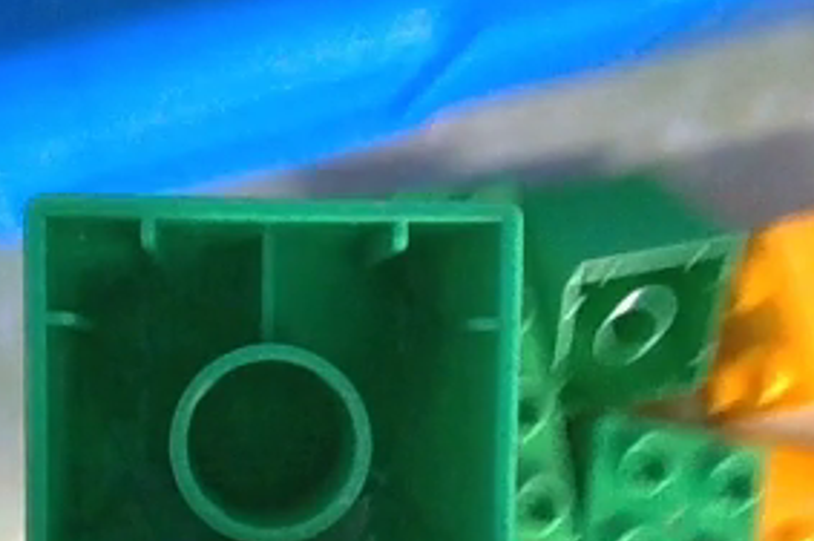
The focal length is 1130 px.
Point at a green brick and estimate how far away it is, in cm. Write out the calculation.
Pixel: (628, 269)
Edges: (628, 176), (645, 402)
Apparent span = √((645 - 628)² + (402 - 176)²) = 227 px
True span ≈ 4.1 cm
Depth = focal length · true span / apparent span = 1130 · 4.1 / 227 = 20.4 cm
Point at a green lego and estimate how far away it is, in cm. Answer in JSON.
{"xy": [277, 384], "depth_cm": 8.3}
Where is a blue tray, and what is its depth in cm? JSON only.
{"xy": [7, 24], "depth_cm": 20.3}
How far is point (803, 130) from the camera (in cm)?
22.9
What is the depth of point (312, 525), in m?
0.08
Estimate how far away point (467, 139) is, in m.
0.22
